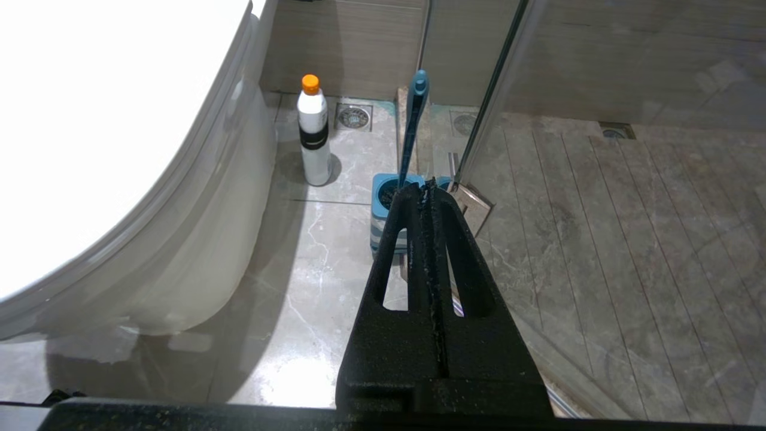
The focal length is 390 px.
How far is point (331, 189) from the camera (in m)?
0.910
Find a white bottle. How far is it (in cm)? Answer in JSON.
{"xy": [313, 138], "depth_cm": 78.5}
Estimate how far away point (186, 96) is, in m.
0.427
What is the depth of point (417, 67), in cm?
98.0
